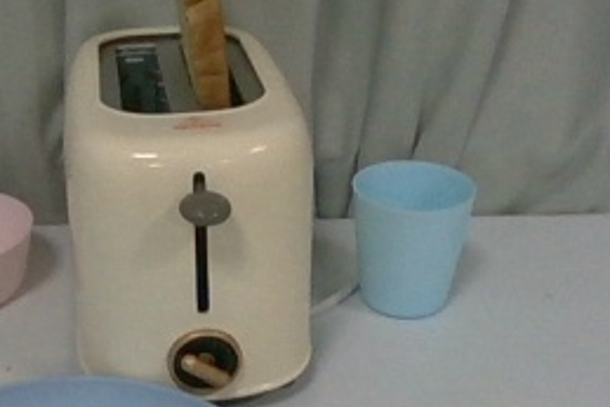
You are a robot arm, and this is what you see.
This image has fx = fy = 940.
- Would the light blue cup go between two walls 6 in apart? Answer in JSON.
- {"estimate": true}
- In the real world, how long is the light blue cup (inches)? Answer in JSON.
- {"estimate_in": 4.1}
